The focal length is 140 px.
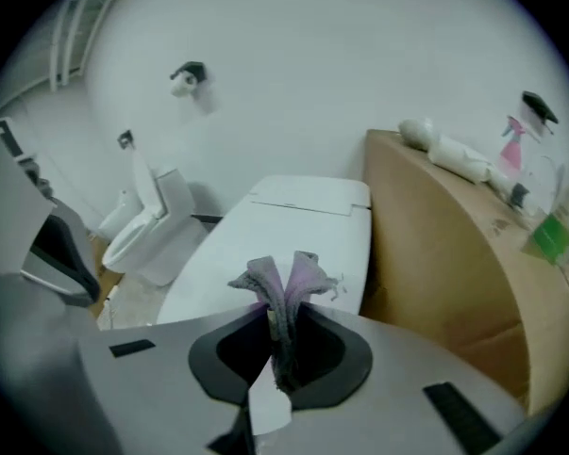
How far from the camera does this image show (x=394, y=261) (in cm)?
18.9

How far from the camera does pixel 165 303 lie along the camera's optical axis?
229 mm

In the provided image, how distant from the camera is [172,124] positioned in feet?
2.238

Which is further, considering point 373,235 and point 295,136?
point 295,136

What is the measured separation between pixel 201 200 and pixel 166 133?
1.928ft

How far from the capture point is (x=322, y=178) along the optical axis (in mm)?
478

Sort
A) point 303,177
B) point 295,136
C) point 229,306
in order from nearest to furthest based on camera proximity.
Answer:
point 229,306
point 303,177
point 295,136

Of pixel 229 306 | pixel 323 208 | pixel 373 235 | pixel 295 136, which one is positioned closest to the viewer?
pixel 229 306

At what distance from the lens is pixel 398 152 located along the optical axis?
21.4 centimetres

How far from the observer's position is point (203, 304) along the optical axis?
226 mm

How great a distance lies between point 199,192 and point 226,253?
3.225 feet

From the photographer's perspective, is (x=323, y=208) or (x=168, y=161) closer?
(x=323, y=208)

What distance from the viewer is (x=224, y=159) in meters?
0.774

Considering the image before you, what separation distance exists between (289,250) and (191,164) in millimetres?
1023

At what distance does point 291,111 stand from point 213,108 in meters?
0.416

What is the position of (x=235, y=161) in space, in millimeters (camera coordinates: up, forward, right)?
(382, 761, -282)

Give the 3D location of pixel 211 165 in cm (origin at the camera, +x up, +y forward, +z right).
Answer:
(40.5, 82.7, -46.8)

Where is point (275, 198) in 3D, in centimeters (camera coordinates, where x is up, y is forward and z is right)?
(9.0, 43.5, -2.9)

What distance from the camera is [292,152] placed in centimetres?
63.3

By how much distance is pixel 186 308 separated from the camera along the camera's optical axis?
22.2 cm

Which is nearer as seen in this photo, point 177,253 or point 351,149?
point 351,149

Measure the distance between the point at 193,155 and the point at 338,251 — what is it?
3.435ft

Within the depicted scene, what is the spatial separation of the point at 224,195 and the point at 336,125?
82.8 cm
